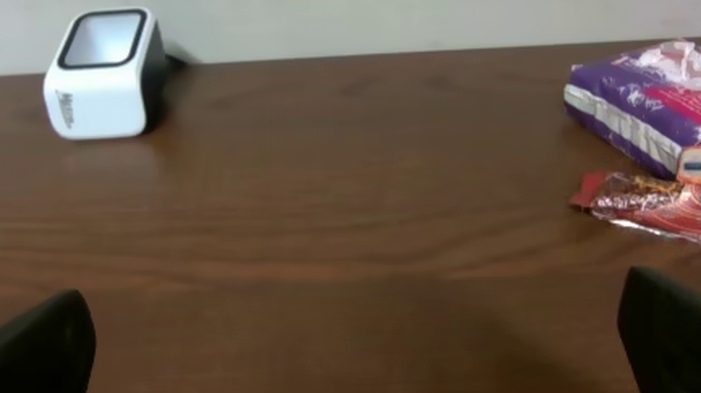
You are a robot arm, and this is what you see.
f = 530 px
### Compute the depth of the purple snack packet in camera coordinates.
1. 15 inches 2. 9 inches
1. 15 inches

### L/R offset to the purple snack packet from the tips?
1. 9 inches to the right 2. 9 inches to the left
1. 9 inches to the right

